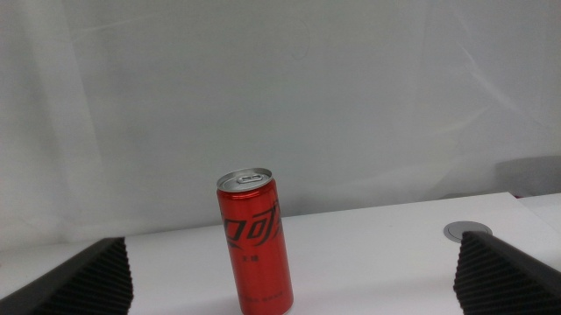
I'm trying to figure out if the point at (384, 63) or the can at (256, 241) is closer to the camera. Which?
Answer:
The can at (256, 241).
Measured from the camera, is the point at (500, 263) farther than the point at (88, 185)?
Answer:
No.
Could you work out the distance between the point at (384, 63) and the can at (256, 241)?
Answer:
342 mm.
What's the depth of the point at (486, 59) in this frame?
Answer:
577 mm.
